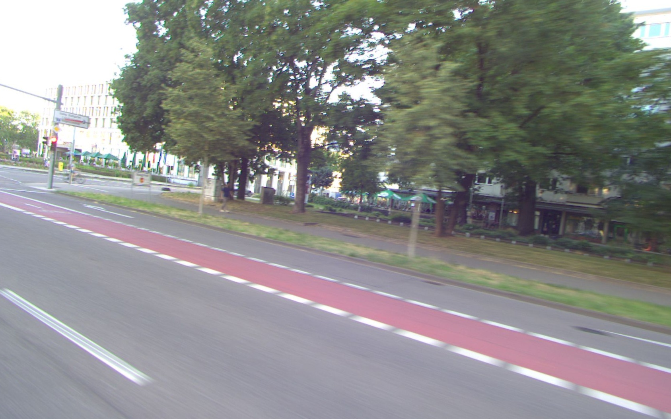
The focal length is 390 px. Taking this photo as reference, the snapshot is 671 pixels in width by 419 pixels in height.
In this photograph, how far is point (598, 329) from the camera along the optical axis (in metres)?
7.18

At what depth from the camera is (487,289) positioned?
9417mm

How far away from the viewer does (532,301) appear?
886cm

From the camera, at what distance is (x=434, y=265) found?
1170cm

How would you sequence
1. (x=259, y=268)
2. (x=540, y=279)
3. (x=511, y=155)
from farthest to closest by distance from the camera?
(x=511, y=155) → (x=540, y=279) → (x=259, y=268)

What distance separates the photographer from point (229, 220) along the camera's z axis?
18.2 meters

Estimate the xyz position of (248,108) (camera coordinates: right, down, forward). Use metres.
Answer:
(-3.85, -4.33, 17.52)

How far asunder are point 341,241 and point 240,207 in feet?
36.5

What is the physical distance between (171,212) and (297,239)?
25.2ft

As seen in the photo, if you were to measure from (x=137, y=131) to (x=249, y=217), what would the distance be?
9.36 m

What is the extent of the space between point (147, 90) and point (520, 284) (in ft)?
68.6

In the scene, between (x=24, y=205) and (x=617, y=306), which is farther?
(x=24, y=205)

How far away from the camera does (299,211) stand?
23851mm

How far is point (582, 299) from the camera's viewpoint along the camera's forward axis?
31.7ft

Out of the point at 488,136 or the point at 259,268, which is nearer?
the point at 259,268

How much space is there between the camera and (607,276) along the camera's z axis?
1324 centimetres

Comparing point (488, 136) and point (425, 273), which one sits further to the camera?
point (488, 136)

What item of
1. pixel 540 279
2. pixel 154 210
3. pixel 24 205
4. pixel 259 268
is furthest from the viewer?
pixel 154 210

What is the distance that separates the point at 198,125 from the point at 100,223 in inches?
262

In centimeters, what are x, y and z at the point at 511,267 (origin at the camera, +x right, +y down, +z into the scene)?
(616, 196, 1364)

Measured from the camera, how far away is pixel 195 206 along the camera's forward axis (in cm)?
2453

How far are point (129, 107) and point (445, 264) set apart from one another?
21249mm

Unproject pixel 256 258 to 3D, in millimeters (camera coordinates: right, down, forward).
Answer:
(-1941, 1166, 9635)
